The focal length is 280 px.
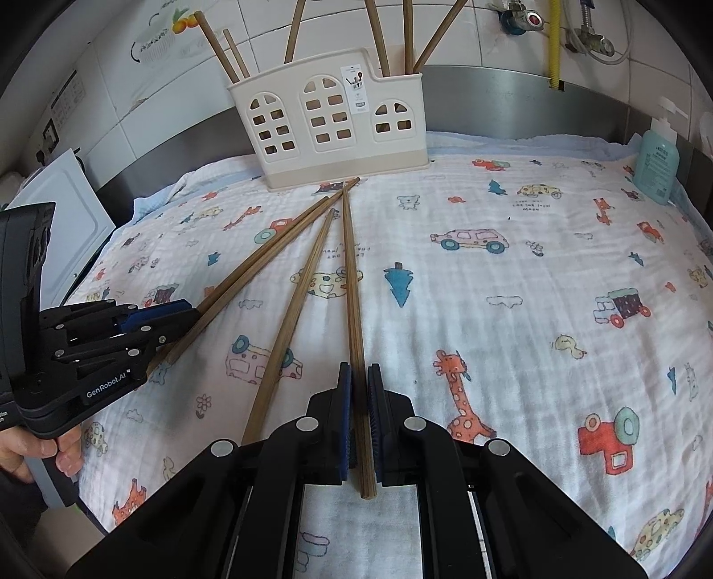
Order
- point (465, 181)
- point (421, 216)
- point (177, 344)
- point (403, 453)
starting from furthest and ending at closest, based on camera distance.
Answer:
point (465, 181) > point (421, 216) > point (177, 344) > point (403, 453)

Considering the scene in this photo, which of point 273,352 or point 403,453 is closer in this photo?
point 403,453

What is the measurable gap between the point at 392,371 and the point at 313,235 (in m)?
0.13

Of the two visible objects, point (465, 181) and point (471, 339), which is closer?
point (471, 339)

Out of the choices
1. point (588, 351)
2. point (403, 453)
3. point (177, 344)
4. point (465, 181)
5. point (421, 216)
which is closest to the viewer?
point (403, 453)

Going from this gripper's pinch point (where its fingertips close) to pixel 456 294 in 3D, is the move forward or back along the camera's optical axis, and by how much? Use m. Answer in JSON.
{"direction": "forward", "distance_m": 0.022}

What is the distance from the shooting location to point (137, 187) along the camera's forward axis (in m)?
0.41

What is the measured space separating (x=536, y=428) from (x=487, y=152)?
1.032ft

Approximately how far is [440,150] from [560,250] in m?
0.21

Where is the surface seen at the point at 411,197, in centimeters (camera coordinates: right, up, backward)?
(4.9, 9.3, -22.7)

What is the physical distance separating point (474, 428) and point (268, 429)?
0.316 feet

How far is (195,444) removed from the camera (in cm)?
11.8

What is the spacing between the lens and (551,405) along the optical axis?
0.10 metres

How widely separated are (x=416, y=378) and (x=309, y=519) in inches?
3.25

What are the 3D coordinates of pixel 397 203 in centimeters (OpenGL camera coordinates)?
(3.6, 8.6, -22.5)

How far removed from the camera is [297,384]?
13.4 cm

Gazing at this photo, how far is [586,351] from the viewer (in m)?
0.11

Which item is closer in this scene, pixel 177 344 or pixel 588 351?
pixel 588 351

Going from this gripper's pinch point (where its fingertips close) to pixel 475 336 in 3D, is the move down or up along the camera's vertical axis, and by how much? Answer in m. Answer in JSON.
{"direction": "up", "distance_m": 0.019}

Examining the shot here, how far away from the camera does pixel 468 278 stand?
0.515 feet

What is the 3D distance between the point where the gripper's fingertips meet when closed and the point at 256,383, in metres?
0.06

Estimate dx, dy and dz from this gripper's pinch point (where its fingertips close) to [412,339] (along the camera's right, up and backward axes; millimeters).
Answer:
(28, 18, -8)

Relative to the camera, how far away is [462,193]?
0.22 meters

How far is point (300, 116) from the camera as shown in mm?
222

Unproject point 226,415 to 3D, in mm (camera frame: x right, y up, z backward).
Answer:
(-70, -61, -128)

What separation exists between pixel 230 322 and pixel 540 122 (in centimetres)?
48.5

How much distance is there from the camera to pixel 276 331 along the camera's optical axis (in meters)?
0.16
